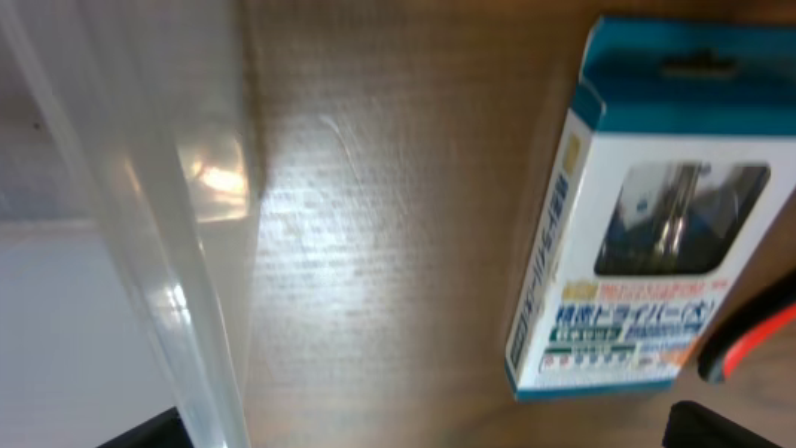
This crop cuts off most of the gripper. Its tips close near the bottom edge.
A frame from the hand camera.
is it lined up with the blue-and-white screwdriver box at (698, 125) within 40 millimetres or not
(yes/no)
No
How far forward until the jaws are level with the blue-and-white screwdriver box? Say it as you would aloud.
Sixty-nine millimetres
